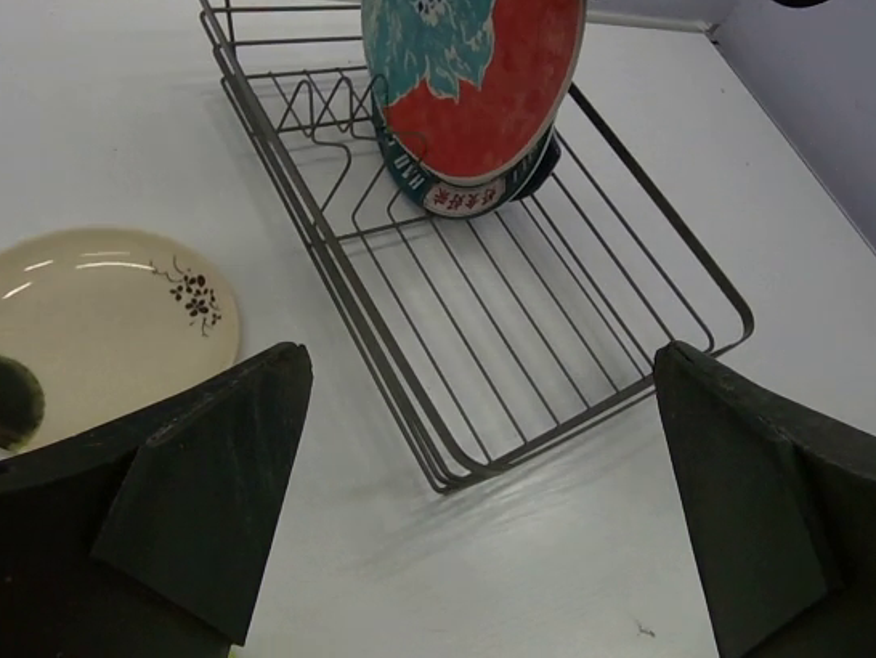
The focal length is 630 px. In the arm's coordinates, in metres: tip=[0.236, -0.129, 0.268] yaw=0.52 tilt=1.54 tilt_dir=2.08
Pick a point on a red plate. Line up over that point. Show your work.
Red plate: pixel (472, 32)
Going straight down, the gripper lands at: (326, 580)
Offset right in the picture ≈ 0.019 m
Offset up in the picture ≈ 0.292 m
Picture right, in the arm's axes = (cos(yaw), sin(yaw)) = (cos(0.52), sin(0.52)) = (0.868, 0.497)
Picture up, in the arm's axes = (-sin(yaw), cos(yaw)) = (-0.497, 0.868)
Move = offset right × picture right + offset up × picture up = 0.019 × (0.868, 0.497) + 0.292 × (-0.497, 0.868) = (-0.129, 0.263) m
New position = tip + move = (0.236, -0.129) + (-0.129, 0.263) = (0.107, 0.134) m
Length of the move = √((-0.129)² + 0.263²) = 0.293 m
Lined up before the move (within 0.02 m)? 0.293 ≥ 0.02, so no
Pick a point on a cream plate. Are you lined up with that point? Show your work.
Cream plate: pixel (101, 320)
Going straight down, the gripper lands at: (326, 580)
Offset right in the picture ≈ -0.157 m
Offset up in the picture ≈ 0.129 m
Picture right, in the arm's axes = (cos(yaw), sin(yaw)) = (cos(0.52), sin(0.52)) = (0.868, 0.497)
Picture up, in the arm's axes = (-sin(yaw), cos(yaw)) = (-0.497, 0.868)
Move = offset right × picture right + offset up × picture up = -0.157 × (0.868, 0.497) + 0.129 × (-0.497, 0.868) = (-0.200, 0.034) m
New position = tip + move = (0.236, -0.129) + (-0.200, 0.034) = (0.036, -0.095) m
Length of the move = √((-0.200)² + 0.034²) = 0.203 m
Lined up (within 0.02 m)? 0.203 ≥ 0.02, so no
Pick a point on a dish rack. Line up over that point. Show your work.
Dish rack: pixel (520, 320)
Going straight down, the gripper lands at: (326, 580)
Offset right in the picture ≈ 0.117 m
Offset up in the picture ≈ 0.198 m
Picture right, in the arm's axes = (cos(yaw), sin(yaw)) = (cos(0.52), sin(0.52)) = (0.868, 0.497)
Picture up, in the arm's axes = (-sin(yaw), cos(yaw)) = (-0.497, 0.868)
Move = offset right × picture right + offset up × picture up = 0.117 × (0.868, 0.497) + 0.198 × (-0.497, 0.868) = (0.003, 0.230) m
New position = tip + move = (0.236, -0.129) + (0.003, 0.230) = (0.239, 0.101) m
Length of the move = √(0.003² + 0.230²) = 0.230 m
Lined up before the move (within 0.02 m)? 0.230 ≥ 0.02, so no
